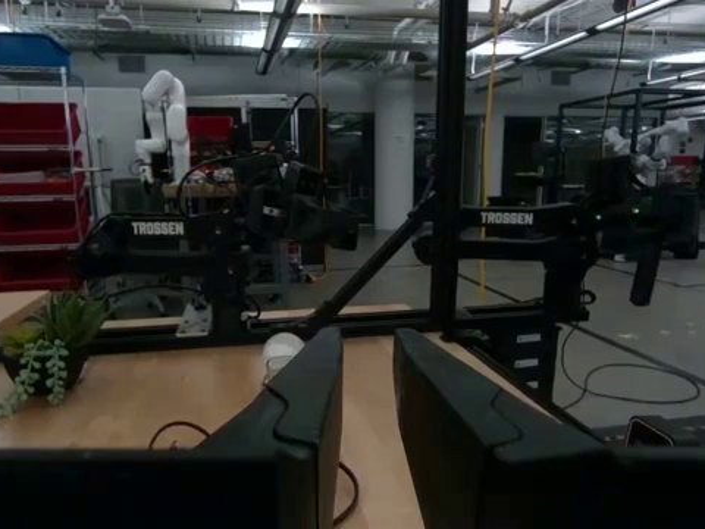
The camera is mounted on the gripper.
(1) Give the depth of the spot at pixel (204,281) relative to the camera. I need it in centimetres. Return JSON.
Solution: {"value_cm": 72}
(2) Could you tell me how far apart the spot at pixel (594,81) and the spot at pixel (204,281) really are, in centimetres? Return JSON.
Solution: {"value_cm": 524}
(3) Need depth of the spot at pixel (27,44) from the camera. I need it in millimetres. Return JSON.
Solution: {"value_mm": 2781}
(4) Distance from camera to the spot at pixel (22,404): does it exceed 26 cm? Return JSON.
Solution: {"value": true}
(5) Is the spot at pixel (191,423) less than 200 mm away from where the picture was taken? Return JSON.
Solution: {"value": false}
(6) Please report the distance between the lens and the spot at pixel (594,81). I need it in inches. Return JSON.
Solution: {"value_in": 191}
